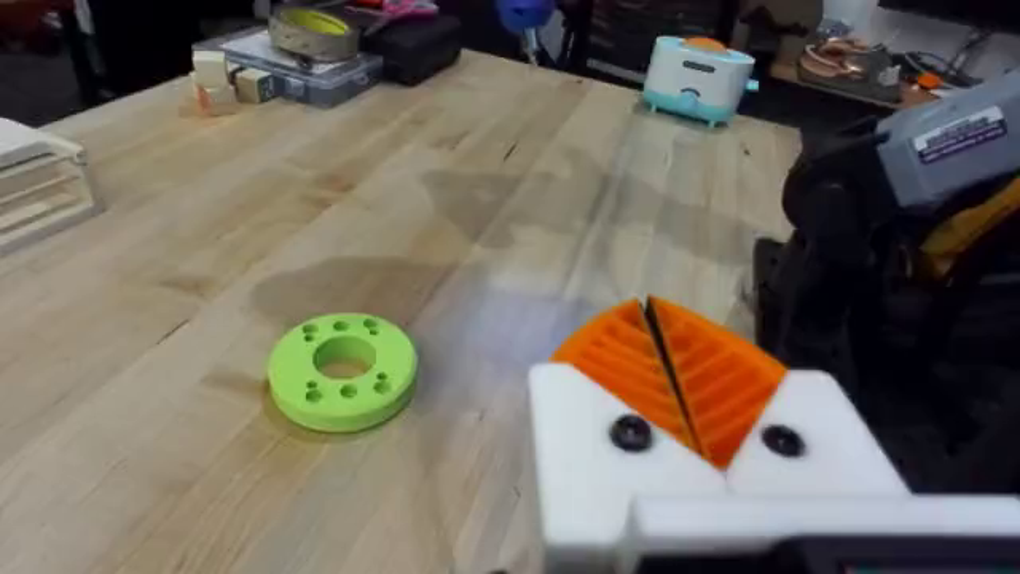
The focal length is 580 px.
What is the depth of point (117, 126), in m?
0.59
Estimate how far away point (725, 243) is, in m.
0.57
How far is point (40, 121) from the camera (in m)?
2.28
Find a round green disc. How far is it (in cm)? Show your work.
Position in the image: (338, 401)
Opposite edges: (268, 373), (415, 373)
Size in the image = 415 - 268 = 147 px
Physical size: about 8.5 cm
Distance = focal length * physical size / size in the image = 580 * 8.5 / 147 = 33.5 cm
